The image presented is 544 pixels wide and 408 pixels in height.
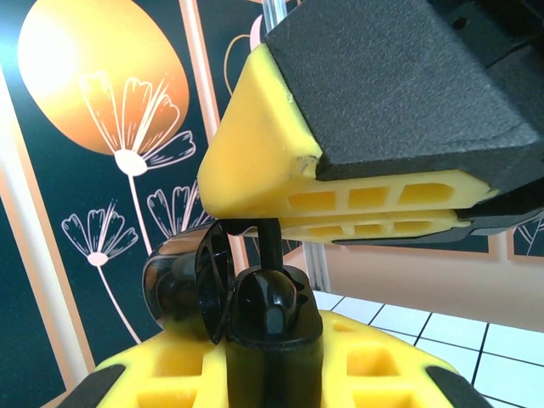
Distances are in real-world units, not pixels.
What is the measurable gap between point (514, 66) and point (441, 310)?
812mm

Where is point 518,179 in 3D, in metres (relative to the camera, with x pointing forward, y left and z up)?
(0.062, -0.046, 0.005)

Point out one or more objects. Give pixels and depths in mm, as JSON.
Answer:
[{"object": "black earbud", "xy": [273, 302], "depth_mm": 65}, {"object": "open black charging case", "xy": [270, 340], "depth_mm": 61}, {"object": "lid", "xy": [183, 285], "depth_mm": 65}]

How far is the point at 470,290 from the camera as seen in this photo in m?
0.703

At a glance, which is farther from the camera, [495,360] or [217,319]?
[495,360]

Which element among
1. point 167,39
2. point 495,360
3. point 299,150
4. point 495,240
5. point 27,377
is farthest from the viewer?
point 495,240

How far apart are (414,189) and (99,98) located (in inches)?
21.79

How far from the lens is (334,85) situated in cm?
6.2

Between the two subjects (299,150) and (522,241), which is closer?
(299,150)

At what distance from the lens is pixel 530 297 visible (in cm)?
63.7

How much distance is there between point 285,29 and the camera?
70 mm

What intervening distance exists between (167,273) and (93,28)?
0.577 metres

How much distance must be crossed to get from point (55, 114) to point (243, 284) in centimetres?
51.2

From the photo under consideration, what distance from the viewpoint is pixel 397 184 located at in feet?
0.204

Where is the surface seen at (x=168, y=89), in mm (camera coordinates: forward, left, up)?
(603, 183, 209)

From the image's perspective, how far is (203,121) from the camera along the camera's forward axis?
66.3cm

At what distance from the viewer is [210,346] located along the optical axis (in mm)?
68

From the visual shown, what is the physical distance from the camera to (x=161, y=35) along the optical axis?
593 mm
